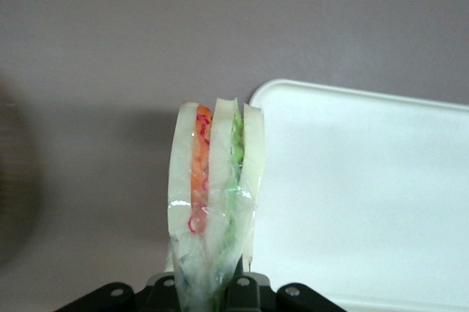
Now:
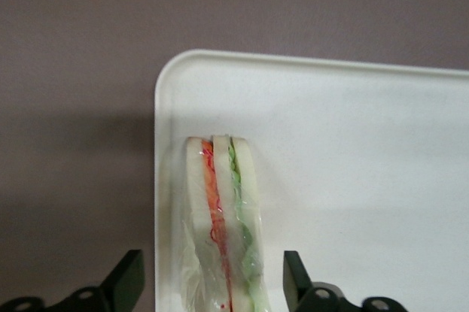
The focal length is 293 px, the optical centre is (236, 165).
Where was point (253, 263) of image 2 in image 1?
moved
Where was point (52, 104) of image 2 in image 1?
[170, 111]
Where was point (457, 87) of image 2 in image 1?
[467, 118]
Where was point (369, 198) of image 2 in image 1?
[394, 196]
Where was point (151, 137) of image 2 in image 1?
hidden
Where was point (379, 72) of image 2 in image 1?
[410, 103]
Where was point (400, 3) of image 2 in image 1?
[430, 54]
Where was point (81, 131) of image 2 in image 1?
hidden
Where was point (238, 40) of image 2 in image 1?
[310, 74]
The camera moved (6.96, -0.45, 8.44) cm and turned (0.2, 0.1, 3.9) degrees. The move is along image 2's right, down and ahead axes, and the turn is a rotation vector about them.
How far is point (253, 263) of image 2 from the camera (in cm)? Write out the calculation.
In image 1: it moved, so can't triangulate
Depth ≈ 18.5 cm
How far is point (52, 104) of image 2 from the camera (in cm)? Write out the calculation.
In image 1: (170, 111)
Lens distortion: small
Corrected for the turn = (170, 111) rotated by (-0.2, -0.1, -3.9) degrees = (166, 117)
Parallax in x = 166 - 52 = 114 px
Pixels from centre = 166 - 236 = -70 px
Depth = (focal length × move right - pixels from centre × move ahead) / parallax = (293 × 6.96 - (-70) × 8.44) / 114 = (2039.28 - (-590.8)) / 114 = 2630.08 / 114 = 23.1 cm
